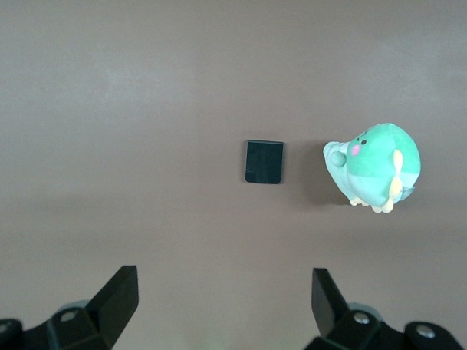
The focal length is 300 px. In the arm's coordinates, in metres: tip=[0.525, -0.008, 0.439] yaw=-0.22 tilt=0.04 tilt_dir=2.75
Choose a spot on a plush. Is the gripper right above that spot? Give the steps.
Plush: at (376, 169)
Going straight down, the gripper lands at: (248, 172)
Offset right in the picture ≈ 0.186 m
Offset up in the picture ≈ 0.026 m
Picture right, in the arm's axes = (cos(yaw), sin(yaw)) = (cos(-0.22), sin(-0.22)) = (0.976, -0.218)
Picture up, in the arm's axes = (-sin(yaw), cos(yaw)) = (0.218, 0.976)
Move = offset right · picture right + offset up · picture up = 0.186 · (0.976, -0.218) + 0.026 · (0.218, 0.976) = (0.187, -0.015) m
New position = tip + move = (0.525, -0.008) + (0.187, -0.015) = (0.712, -0.023) m
Distance to move = √(0.187² + (-0.015)²) = 0.188 m
Lined up (within 0.02 m)? 0.188 ≥ 0.02, so no
